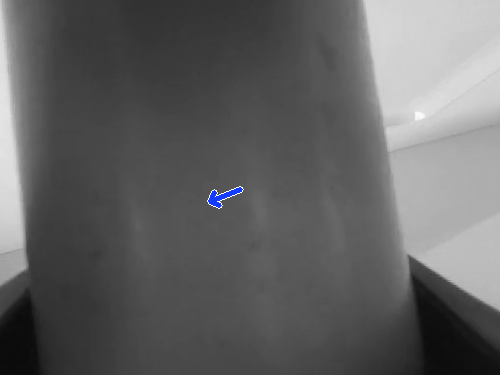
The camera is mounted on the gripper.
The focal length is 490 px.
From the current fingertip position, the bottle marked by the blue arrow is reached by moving 0.3cm to the left, 4.4cm up and 3.6cm back.
